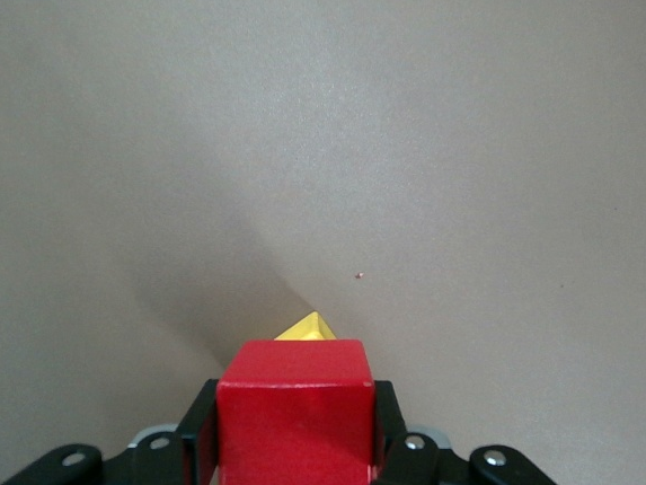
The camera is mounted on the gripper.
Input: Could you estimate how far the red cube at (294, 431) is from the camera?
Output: Maybe 14.0 cm.
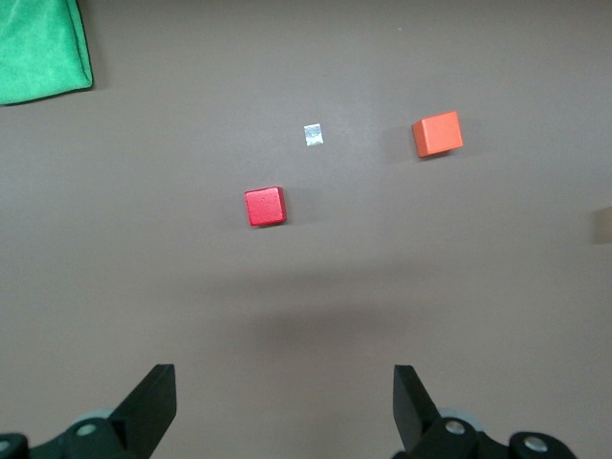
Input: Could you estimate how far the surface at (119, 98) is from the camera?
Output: Maybe 55.2 cm.
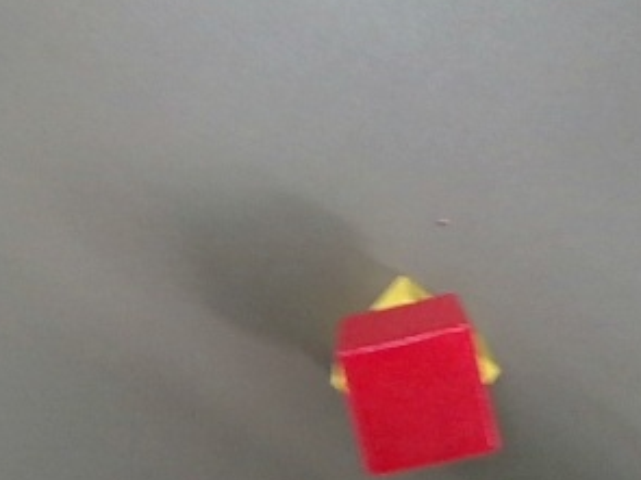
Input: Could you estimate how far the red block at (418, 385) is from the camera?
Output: Maybe 30.2 cm.
